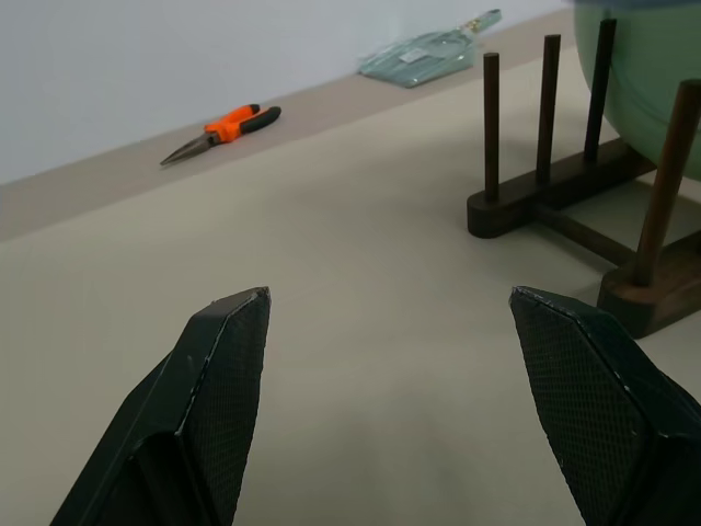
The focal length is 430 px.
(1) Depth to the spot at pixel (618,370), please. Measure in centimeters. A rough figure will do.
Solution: It's roughly 7 cm from the lens.
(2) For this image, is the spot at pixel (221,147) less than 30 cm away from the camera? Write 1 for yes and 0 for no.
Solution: 0
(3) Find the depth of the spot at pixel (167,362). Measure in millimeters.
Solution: That's 68 mm.
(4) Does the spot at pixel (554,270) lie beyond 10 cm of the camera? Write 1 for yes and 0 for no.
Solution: 1
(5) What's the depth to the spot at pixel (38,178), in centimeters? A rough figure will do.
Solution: Approximately 49 cm.
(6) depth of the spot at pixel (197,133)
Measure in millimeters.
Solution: I'd say 520 mm.
